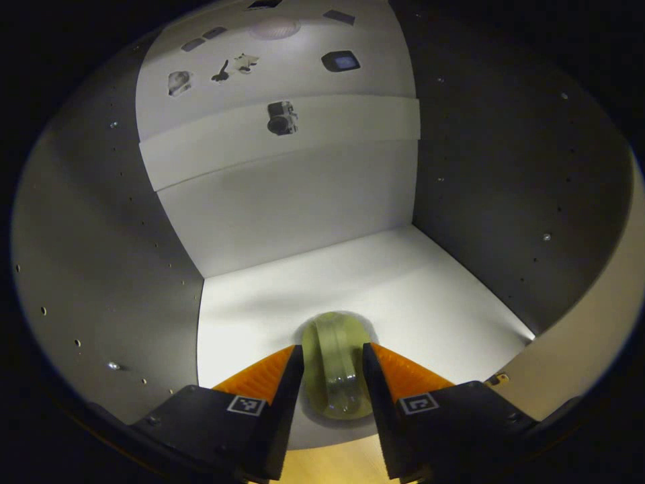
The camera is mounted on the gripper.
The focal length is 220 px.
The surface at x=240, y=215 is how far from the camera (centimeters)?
Roughly 25.8 centimeters.
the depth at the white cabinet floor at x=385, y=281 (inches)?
Its depth is about 10.0 inches.
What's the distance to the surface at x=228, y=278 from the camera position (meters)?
Looks like 0.294 meters.
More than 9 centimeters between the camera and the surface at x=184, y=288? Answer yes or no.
Yes
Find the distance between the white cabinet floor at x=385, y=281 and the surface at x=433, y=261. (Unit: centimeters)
The distance is about 8.2 centimeters.
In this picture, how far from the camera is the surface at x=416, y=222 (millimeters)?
Approximately 340 millimeters.
